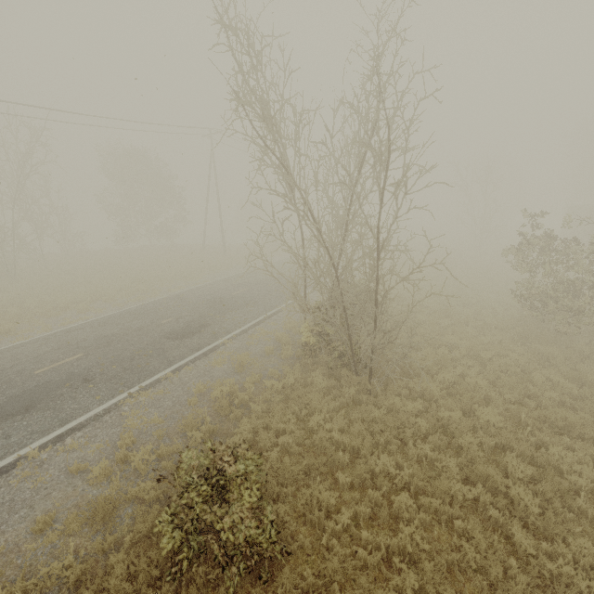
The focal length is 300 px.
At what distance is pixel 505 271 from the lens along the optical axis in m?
26.3

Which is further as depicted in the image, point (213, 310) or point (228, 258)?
point (228, 258)

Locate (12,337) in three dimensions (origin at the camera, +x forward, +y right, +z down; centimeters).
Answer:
(1351, -1294, 184)

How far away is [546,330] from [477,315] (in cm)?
290

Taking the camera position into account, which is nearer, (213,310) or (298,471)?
(298,471)

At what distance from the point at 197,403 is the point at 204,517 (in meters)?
5.05

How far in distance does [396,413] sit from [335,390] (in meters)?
2.09

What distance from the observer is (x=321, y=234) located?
845 cm

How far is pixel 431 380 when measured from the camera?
9.99m

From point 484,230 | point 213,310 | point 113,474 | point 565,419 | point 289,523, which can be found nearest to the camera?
point 289,523

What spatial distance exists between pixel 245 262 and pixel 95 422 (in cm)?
2114

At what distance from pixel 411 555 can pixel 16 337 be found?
1674 centimetres

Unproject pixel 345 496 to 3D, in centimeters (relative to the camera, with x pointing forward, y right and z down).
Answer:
(656, 108, 440)

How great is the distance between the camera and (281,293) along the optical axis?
62.6 ft

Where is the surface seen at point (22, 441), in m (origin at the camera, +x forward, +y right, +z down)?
(7.58, -7.00, 3.68)

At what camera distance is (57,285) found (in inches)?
813

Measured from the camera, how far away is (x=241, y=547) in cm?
469

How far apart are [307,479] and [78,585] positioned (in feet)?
14.6

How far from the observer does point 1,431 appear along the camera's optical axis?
784 centimetres

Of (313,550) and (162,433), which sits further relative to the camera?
(162,433)

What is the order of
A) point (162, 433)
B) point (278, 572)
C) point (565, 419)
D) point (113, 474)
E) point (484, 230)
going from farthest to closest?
point (484, 230), point (565, 419), point (162, 433), point (113, 474), point (278, 572)
